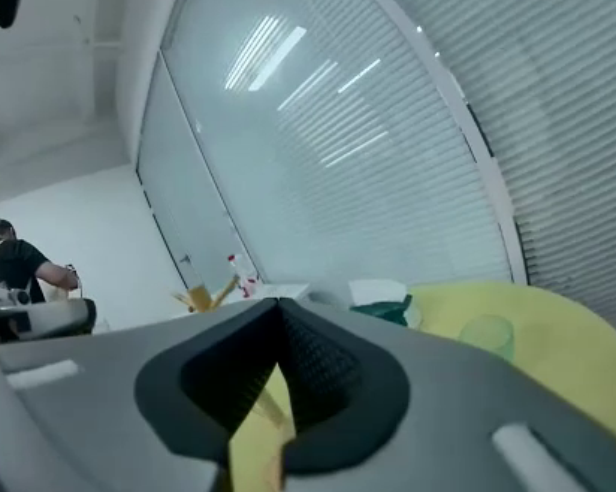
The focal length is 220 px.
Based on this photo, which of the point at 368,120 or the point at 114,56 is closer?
the point at 368,120

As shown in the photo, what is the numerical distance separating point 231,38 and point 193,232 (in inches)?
56.11

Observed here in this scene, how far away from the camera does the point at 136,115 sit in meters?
1.556

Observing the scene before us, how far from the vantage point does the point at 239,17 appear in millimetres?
539

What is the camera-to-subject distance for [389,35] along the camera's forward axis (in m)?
0.372

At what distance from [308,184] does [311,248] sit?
0.266 meters

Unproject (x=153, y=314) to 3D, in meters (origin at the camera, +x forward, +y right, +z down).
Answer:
(2.472, -1.859, 0.941)

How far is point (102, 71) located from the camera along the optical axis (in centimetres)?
147.7

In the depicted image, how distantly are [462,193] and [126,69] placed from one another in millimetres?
2804

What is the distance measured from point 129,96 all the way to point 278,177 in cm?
218.9

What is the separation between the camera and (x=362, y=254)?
768 millimetres

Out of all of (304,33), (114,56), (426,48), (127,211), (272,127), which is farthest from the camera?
(127,211)

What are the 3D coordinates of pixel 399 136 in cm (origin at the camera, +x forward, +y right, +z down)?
(50.4, 23.8, -26.2)

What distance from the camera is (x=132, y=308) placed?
232.2cm

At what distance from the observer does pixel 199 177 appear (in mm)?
1212

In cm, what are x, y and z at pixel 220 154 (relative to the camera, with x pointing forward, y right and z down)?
(99.7, -43.5, -44.0)

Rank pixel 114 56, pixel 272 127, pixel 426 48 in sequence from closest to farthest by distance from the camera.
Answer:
pixel 426 48, pixel 272 127, pixel 114 56

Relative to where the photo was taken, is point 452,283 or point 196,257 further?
point 196,257

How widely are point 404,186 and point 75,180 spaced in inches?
136.84

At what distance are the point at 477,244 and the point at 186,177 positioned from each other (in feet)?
5.164

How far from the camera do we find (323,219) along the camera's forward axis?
79.5 centimetres

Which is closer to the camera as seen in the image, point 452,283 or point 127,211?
point 452,283

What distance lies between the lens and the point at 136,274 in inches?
93.98
